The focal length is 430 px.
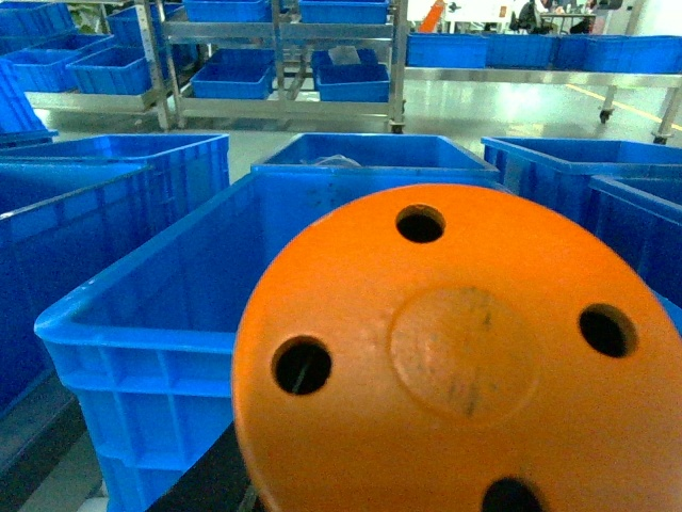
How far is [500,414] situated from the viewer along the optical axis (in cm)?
6.2

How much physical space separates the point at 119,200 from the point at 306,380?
21.67 inches

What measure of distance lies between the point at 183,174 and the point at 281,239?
30.5 centimetres

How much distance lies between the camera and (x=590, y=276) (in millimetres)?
73

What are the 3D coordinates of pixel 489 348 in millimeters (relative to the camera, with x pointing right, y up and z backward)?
(22, -13, -66)

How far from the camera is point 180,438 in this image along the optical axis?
21.1 centimetres

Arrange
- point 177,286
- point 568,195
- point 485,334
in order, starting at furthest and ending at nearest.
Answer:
1. point 568,195
2. point 177,286
3. point 485,334

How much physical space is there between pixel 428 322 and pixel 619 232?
0.56 m

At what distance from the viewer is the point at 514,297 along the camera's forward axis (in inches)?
2.74

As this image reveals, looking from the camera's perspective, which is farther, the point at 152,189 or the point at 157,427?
the point at 152,189

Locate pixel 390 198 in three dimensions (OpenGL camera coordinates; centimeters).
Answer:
(0.8, 1.3, -8.6)

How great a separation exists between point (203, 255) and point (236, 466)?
33.1 cm

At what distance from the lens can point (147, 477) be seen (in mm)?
227

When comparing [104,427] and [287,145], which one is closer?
[104,427]

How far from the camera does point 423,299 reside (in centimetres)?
7.0

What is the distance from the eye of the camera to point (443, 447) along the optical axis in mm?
60

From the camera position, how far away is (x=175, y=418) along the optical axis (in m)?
0.21

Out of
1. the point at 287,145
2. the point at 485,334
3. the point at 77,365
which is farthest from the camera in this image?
the point at 287,145

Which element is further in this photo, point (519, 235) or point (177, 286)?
point (177, 286)

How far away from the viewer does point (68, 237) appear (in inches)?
17.37

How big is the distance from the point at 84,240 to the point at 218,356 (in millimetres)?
367

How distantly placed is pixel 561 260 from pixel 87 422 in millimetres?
244

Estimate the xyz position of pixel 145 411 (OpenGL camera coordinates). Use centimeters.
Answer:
(-10.0, -7.3, -21.1)
